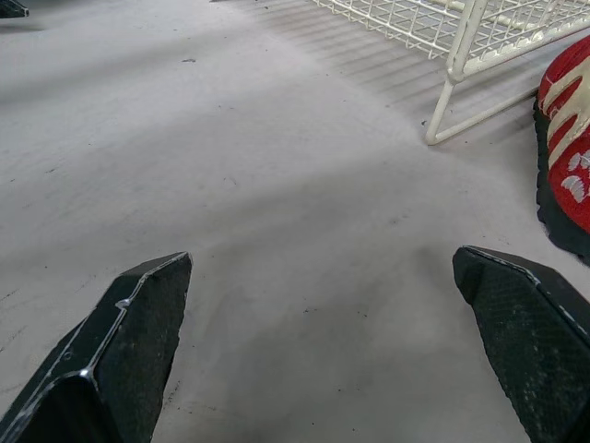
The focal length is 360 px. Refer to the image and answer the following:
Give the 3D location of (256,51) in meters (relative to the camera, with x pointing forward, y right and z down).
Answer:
(0.238, -0.025, -0.114)

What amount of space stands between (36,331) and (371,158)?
0.140 meters

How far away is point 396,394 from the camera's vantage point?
0.097m

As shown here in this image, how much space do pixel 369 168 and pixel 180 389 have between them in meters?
0.112

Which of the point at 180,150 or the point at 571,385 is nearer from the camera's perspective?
the point at 571,385

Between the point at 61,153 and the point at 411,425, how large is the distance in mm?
179

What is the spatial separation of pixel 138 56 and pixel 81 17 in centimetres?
8.7

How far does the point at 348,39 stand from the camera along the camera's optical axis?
0.832ft

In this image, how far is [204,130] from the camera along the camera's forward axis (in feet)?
0.583

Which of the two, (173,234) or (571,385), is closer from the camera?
(571,385)

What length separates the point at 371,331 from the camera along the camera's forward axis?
0.358 feet

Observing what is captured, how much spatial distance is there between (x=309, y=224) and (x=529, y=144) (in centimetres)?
11.7

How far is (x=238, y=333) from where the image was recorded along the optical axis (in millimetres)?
109

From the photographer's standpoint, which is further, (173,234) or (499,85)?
(499,85)

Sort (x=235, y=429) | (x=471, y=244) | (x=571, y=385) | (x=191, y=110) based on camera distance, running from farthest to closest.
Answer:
(x=191, y=110), (x=471, y=244), (x=235, y=429), (x=571, y=385)

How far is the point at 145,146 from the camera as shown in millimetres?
170

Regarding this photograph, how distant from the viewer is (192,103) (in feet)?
0.637

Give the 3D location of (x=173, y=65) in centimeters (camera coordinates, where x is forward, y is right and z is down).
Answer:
(22.3, -7.5, -9.8)

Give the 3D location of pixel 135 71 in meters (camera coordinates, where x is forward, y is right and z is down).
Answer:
(0.218, -0.096, -0.093)

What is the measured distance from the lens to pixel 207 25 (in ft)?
0.871

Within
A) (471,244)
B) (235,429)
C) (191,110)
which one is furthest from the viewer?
(191,110)

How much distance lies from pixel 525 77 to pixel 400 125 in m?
0.097

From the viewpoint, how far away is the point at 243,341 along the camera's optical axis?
0.107m
